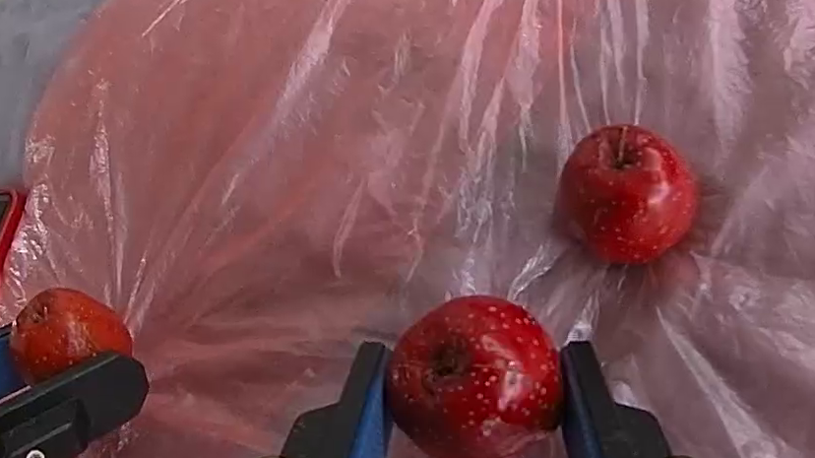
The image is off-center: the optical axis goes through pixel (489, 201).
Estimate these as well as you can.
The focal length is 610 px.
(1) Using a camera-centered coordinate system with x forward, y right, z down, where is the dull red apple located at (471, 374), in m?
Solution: (0.099, 0.000, 0.029)
